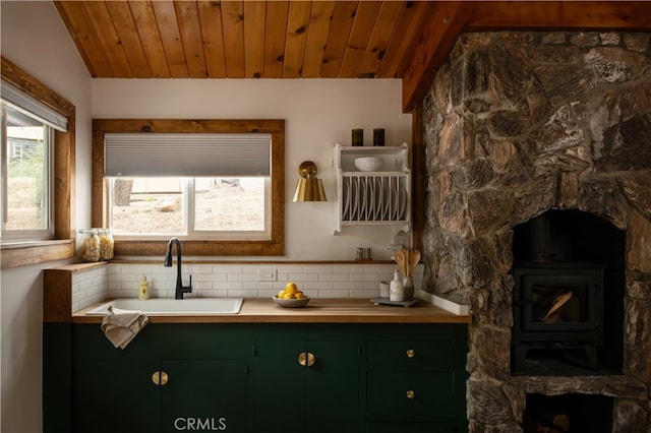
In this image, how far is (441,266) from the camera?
2.87 meters

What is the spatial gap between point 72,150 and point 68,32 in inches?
31.0

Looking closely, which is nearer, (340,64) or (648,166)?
(648,166)

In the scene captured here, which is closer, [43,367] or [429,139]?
[43,367]

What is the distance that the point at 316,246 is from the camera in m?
3.33

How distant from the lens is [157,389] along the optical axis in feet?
8.46

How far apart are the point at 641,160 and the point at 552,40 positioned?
2.71 feet

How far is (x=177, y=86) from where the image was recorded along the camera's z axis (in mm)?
3287

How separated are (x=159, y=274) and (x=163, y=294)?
0.15 metres

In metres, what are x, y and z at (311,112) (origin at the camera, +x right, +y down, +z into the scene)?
(-0.11, -0.80, 3.33)

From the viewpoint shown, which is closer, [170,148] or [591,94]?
[591,94]

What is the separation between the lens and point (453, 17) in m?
2.25

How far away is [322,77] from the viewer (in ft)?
10.9

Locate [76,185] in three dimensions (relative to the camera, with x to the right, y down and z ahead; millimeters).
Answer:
(-1718, -214, 3004)

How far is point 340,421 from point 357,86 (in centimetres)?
235

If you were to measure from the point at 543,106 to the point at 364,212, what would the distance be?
131cm

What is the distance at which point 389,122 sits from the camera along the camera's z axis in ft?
11.0

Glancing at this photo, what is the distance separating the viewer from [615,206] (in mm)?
2428

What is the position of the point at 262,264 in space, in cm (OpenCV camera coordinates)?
(-47, 36, 324)

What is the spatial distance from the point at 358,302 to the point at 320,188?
2.82 ft

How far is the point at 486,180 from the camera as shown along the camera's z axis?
2416mm
